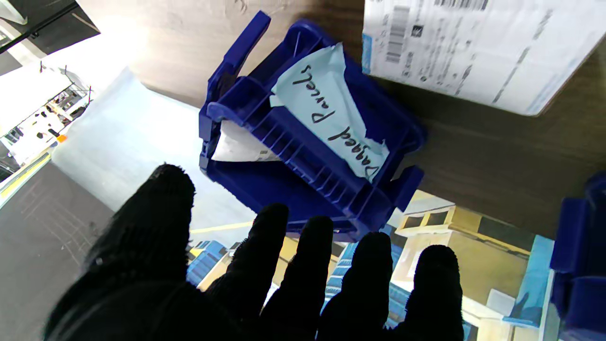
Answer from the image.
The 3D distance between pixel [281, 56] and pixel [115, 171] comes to 0.607 m.
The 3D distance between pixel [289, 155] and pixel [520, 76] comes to 0.160 m.
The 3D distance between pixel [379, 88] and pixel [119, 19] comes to 0.574 m.
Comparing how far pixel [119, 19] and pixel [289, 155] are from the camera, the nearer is pixel [289, 155].
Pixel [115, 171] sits 0.664 m from the camera.
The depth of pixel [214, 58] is 0.430 m.
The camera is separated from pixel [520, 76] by 0.155 m.
